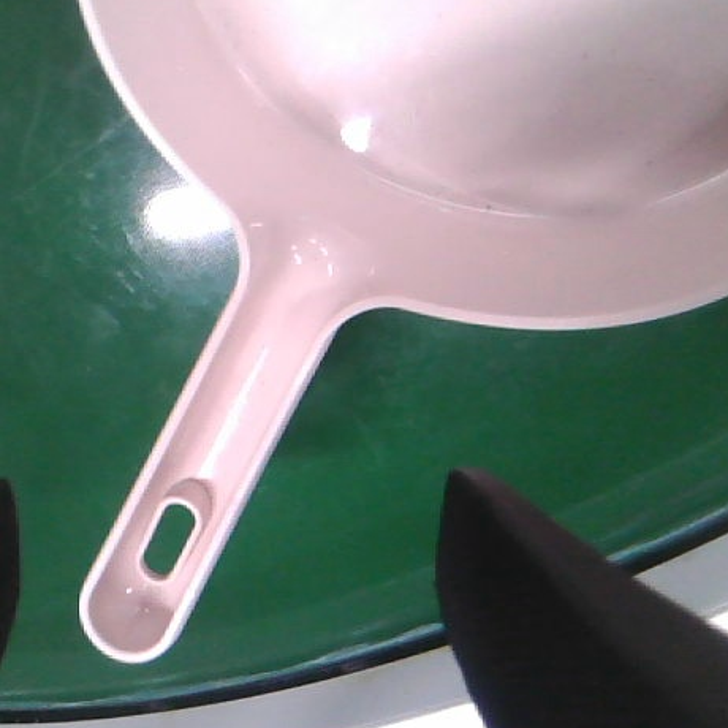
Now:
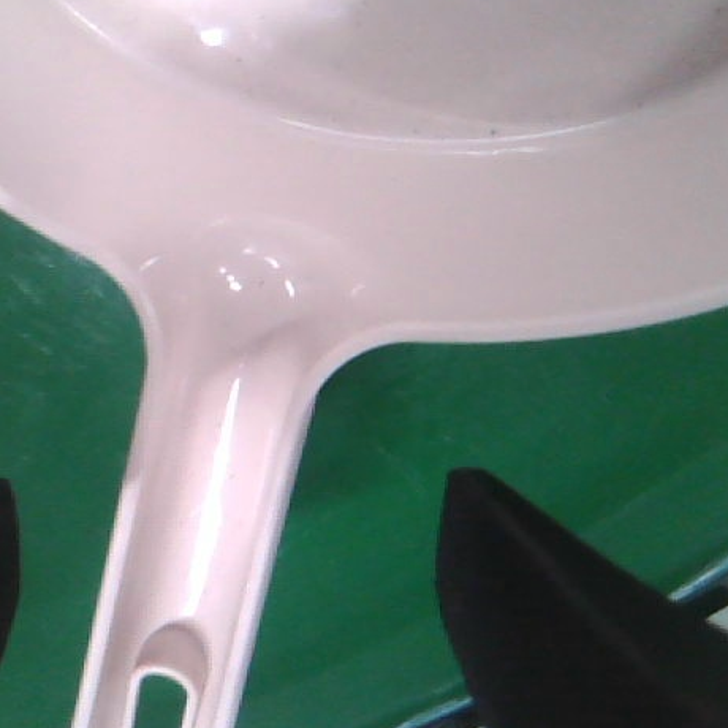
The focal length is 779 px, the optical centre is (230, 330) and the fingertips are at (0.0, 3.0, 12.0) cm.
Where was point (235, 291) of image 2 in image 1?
[297, 264]
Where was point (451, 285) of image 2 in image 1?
[436, 281]
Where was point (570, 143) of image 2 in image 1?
[533, 224]
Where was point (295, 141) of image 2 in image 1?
[357, 178]
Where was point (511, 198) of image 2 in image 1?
[486, 246]
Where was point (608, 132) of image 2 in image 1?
[558, 223]
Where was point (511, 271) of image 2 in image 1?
[475, 282]
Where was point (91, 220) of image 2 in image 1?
[224, 188]
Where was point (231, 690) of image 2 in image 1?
[220, 536]
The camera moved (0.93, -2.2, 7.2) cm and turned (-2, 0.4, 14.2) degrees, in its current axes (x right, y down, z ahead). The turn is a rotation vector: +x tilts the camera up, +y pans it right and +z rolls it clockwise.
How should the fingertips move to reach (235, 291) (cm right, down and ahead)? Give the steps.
Match in image 1: (297, 264)
Lens distortion: small
With the camera's turn undone = (297, 264) rotated by (2, -0.4, -14.2) degrees = (270, 223)
Shift in y = 223 - 291 = -68 px
Pixels from centre = 223 - 330 = -107 px
Depth = (focal length × move down - pixels from centre × move ahead) / shift = (779 × (-2.2) - (-107) × 7.2) / (-68) = (-1713.8 - (-770.4)) / (-68) = -943.4 / (-68) = 13.9 cm
Right of the camera = (x - centre x) × depth / focal length = (235 - 230) × 13.9 / 779 = 0.1 cm
Down from the camera = (y - centre y) × depth / focal length = (291 - 330) × 13.9 / 779 = -0.7 cm
Offset = (right, down, depth) - fingertips = (0.1, -0.7, 13.9) - (0.0, 3.0, 12.0) = (0.1, -3.7, 1.9) cm
Would the fingertips close on that exact spot? no
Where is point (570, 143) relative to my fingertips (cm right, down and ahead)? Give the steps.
Match in image 1: (533, 224)
Lens distortion: small
With the camera's turn undone = (533, 224) rotated by (2, -0.4, -14.2) degrees = (490, 126)
Shift in x = 490 - 570 = -80 px
Pixels from centre = 490 - 230 = 260 px
Depth = (focal length × move right - pixels from centre × move ahead) / shift = (779 × 0.93 - 260 × 7.2) / (-80) = (724.47 - 1872) / (-80) = -1147.53 / (-80) = 14.3 cm
Right of the camera = (x - centre x) × depth / focal length = (570 - 230) × 14.3 / 779 = 6.2 cm
Down from the camera = (y - centre y) × depth / focal length = (143 - 330) × 14.3 / 779 = -3.4 cm
Offset = (right, down, depth) - fingertips = (6.2, -3.4, 14.3) - (0.0, 3.0, 12.0) = (6.2, -6.4, 2.3) cm
Would the fingertips close on that exact spot? no
